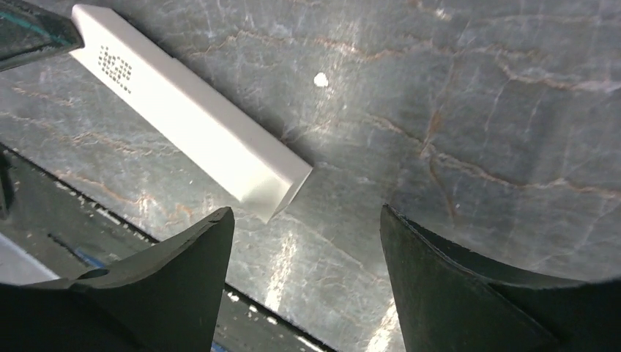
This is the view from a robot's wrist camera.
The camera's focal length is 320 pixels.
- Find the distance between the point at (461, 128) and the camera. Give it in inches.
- 5.1 in
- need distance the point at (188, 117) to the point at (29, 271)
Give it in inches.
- 13.8 in
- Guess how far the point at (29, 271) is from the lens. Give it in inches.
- 13.9 in
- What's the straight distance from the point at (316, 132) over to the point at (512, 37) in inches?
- 3.4 in
